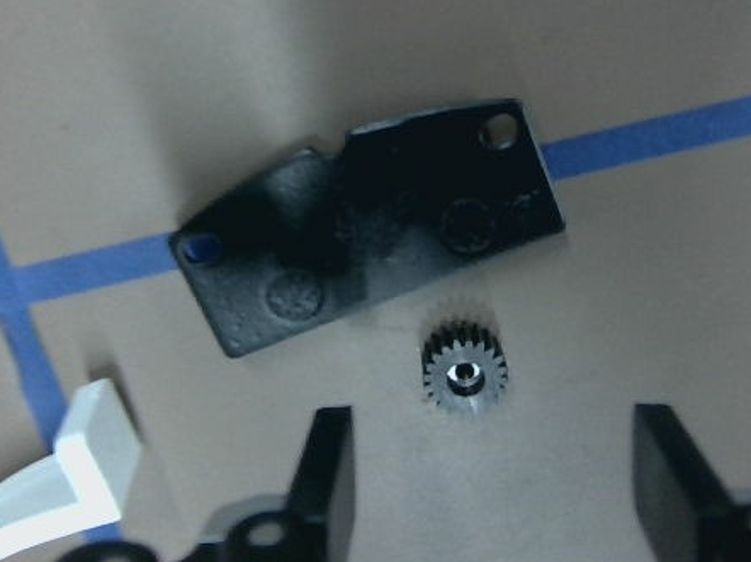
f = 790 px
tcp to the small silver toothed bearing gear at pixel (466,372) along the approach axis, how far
About 1.6 inches.
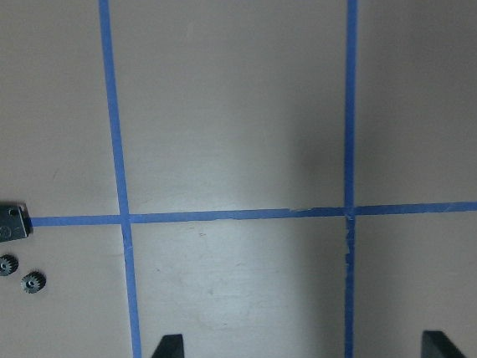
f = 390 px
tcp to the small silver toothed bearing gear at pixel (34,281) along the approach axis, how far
About 10.0 inches.
